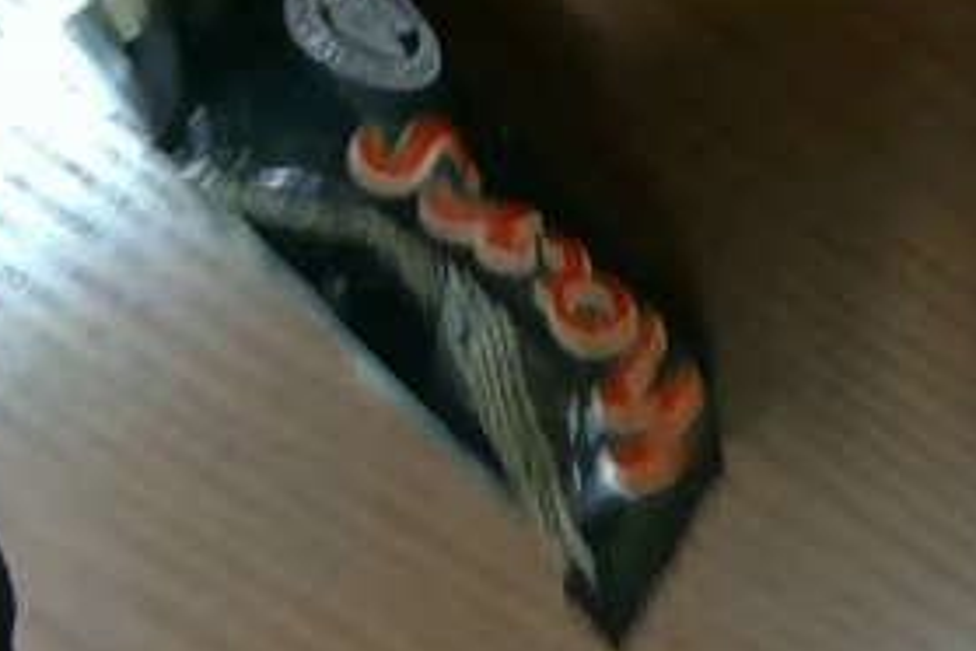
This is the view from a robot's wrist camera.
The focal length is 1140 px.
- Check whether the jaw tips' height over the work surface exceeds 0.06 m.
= no
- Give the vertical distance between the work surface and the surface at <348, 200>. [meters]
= 0.026
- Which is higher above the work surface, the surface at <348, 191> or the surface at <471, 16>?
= surface at <348, 191>
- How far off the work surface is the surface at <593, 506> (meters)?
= 0.027
